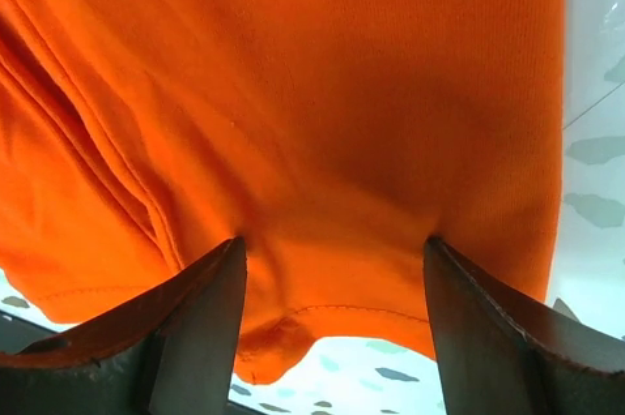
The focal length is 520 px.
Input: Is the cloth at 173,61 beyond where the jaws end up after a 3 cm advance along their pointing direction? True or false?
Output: False
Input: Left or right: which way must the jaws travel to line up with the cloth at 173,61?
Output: left
